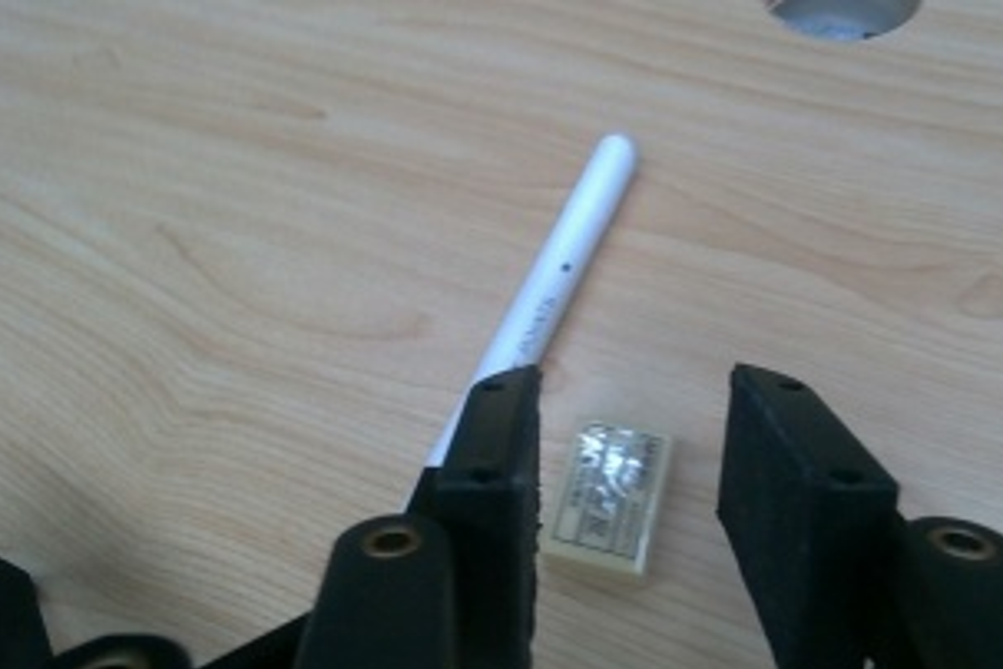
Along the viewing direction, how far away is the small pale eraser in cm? 15.1 cm.
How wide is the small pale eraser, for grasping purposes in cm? 2.0 cm.
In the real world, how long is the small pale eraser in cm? 3.0 cm.
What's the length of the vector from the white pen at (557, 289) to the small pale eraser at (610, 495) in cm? 5.7 cm.
